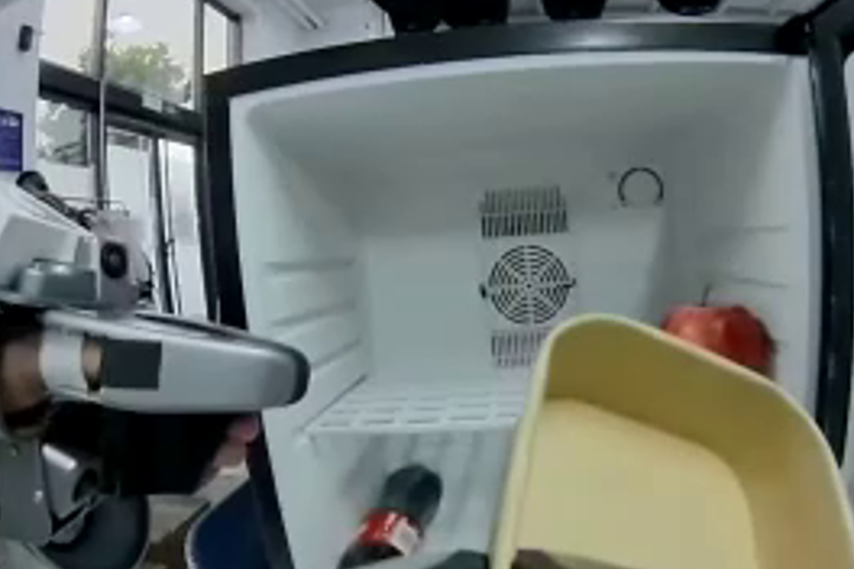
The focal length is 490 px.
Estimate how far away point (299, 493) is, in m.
0.340
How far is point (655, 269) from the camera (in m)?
0.499
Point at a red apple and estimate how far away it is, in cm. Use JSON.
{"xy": [732, 334], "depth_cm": 32.6}
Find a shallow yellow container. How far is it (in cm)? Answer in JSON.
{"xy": [661, 460], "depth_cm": 16.3}
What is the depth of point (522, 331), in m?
0.507
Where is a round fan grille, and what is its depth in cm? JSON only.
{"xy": [532, 282], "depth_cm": 49.9}
